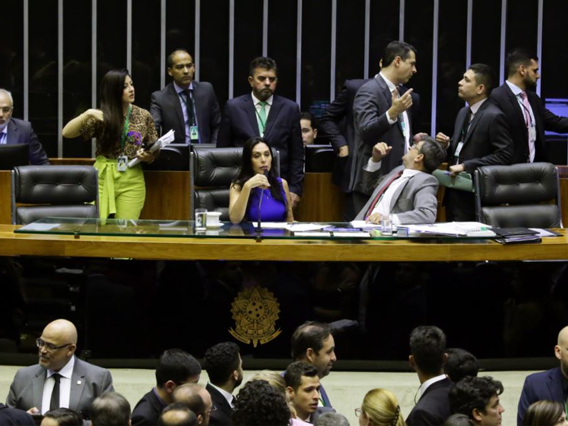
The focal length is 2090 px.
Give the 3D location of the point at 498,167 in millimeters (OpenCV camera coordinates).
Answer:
(1302, -276, 12703)

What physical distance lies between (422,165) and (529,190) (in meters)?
0.92

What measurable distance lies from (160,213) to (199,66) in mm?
5219

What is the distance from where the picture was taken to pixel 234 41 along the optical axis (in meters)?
20.1

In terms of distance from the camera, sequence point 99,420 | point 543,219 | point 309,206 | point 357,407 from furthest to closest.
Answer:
point 309,206
point 543,219
point 357,407
point 99,420

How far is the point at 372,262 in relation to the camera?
10.9 metres

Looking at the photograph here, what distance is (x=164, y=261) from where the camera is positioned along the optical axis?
35.9ft

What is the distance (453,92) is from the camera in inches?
790

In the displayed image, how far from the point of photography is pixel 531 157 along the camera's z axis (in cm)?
1503

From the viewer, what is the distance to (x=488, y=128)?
1386 centimetres

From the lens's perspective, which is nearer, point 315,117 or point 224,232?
point 224,232

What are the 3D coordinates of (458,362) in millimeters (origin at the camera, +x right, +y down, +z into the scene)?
(722, 619, 8645)

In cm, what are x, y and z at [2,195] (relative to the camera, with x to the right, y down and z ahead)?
(-195, -12, 1449)

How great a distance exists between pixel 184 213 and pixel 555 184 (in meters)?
3.13

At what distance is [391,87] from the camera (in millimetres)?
14247

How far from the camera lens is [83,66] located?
20098 mm

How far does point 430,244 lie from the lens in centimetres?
1079

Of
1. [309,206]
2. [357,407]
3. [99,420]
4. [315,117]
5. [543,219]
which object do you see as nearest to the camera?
[99,420]

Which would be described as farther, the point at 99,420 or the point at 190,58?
the point at 190,58

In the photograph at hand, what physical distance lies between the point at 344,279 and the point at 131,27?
9.55 meters

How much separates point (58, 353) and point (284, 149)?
19.4 ft

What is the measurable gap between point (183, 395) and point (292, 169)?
7.51 m
